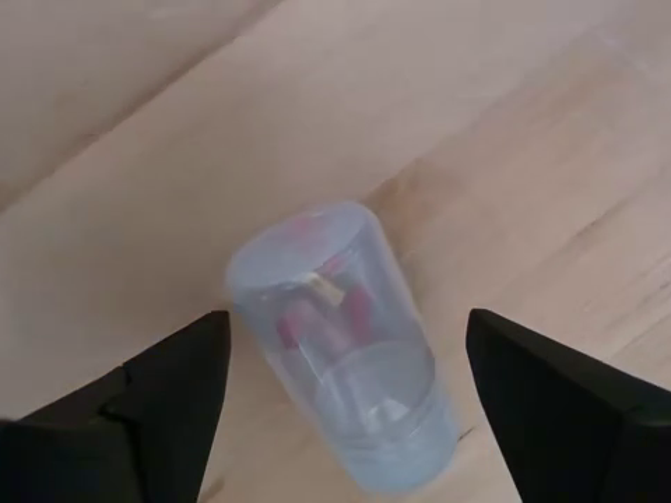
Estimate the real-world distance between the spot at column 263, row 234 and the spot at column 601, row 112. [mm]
94
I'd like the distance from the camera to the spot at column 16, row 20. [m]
0.08
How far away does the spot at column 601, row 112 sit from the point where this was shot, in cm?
12
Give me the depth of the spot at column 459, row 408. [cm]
14
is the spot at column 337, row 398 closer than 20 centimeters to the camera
Yes
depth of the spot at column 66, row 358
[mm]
101
